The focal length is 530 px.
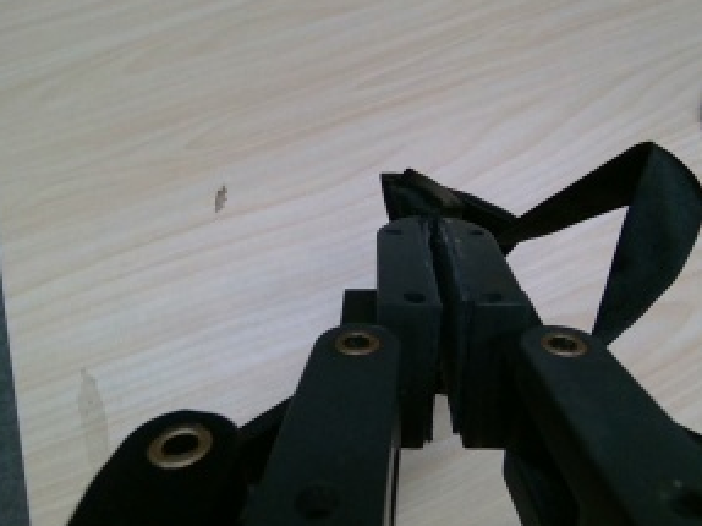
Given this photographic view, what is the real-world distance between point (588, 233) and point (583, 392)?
214 mm

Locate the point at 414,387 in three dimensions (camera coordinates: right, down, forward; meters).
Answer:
(0.011, 0.021, 0.087)

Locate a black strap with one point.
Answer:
(639, 231)

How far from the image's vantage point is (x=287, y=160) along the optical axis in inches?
11.39

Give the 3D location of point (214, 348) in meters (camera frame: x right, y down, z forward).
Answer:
(-0.062, 0.039, 0.249)

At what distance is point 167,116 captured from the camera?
0.308m

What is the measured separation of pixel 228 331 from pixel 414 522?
0.117 m

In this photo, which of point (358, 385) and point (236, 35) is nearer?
point (358, 385)

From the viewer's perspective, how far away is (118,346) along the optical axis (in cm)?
25.4

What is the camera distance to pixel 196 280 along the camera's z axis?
0.867ft

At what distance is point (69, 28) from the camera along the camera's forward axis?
34.3cm

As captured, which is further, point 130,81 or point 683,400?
point 130,81

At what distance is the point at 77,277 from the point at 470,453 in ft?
0.671

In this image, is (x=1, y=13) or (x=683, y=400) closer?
(x=683, y=400)

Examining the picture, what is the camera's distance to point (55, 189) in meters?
0.294

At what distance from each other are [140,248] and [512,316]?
23.1 cm

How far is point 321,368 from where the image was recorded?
72mm

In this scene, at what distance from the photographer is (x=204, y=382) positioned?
24.3 centimetres
